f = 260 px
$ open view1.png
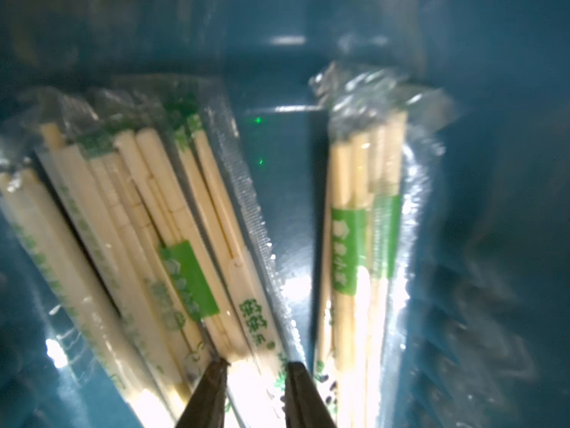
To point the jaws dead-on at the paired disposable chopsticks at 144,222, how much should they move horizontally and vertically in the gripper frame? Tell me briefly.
You'd go 3.2 centimetres to the left and 5.7 centimetres up.
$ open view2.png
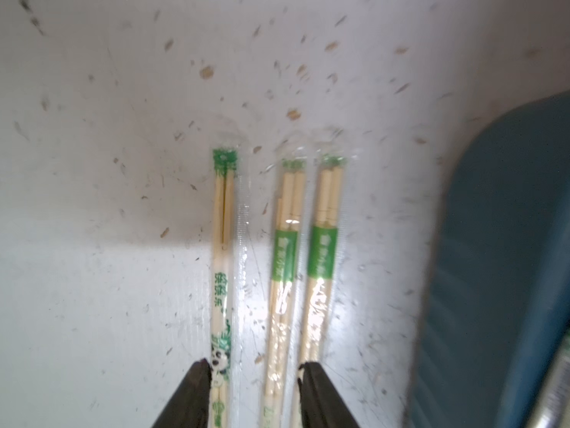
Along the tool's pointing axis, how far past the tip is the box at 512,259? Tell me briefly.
Roughly 1.3 centimetres ahead of the tips.
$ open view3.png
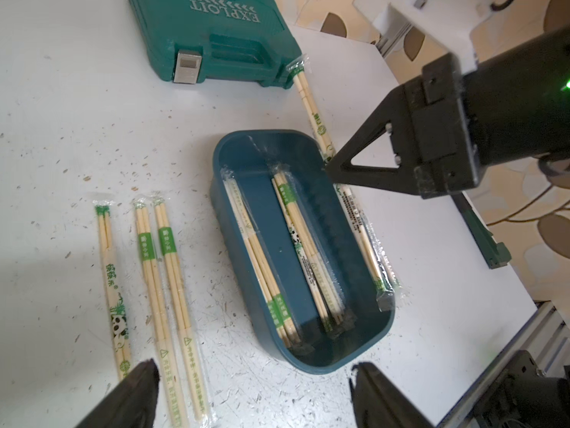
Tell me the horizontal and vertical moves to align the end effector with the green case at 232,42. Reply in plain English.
3.7 centimetres to the left and 14.6 centimetres up, then it's aligned.
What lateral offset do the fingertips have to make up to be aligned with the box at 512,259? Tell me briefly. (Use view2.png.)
8.9 centimetres to the right, approximately.
